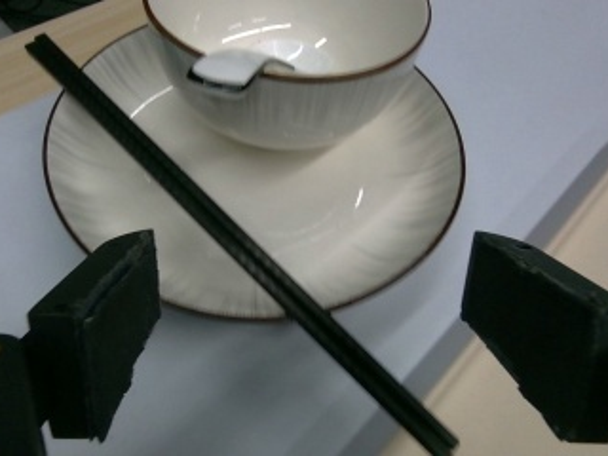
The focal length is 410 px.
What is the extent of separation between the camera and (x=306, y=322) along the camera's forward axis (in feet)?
0.451

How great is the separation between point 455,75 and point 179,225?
20.2 centimetres

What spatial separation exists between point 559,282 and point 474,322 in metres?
0.024

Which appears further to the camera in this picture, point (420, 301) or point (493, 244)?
point (420, 301)

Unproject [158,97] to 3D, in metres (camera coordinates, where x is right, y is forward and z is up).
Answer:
(-0.077, 0.212, 0.069)

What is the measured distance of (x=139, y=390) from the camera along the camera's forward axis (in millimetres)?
150

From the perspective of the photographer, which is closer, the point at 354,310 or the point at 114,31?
the point at 354,310

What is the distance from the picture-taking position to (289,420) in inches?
6.00

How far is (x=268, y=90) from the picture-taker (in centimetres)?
13.8

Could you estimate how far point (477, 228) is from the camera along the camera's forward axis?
0.687 ft

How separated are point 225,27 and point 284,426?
180 millimetres

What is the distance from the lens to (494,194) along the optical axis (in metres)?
0.223

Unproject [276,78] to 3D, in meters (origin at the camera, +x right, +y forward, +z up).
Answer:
(-0.009, 0.134, 0.049)

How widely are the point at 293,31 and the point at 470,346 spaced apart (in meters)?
0.169

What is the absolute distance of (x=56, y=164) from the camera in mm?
161

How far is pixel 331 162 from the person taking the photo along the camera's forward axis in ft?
0.684

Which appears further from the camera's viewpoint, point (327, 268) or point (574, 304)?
point (327, 268)

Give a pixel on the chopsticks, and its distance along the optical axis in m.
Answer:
(253,257), 0.144 m
